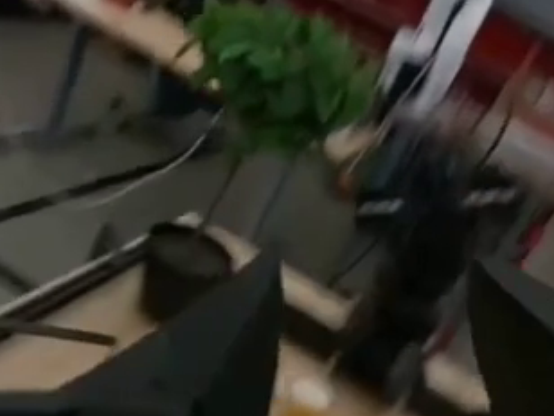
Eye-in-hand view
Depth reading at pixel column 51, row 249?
about 2297 mm
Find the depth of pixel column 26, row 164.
about 2761 mm
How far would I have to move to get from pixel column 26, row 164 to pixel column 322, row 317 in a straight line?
about 2242 mm
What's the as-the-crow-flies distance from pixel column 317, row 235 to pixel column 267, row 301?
about 3153 mm
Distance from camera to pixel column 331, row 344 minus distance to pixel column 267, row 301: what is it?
about 777 mm
